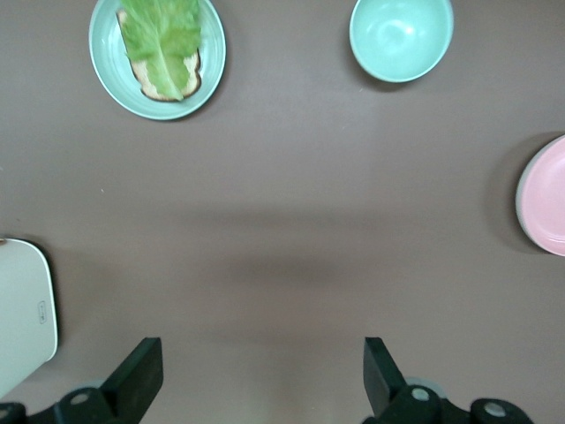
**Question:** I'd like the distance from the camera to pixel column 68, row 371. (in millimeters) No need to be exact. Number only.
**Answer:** 638

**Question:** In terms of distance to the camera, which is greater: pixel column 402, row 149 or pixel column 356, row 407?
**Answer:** pixel column 356, row 407

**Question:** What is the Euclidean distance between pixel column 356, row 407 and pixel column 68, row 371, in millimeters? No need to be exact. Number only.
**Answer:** 543

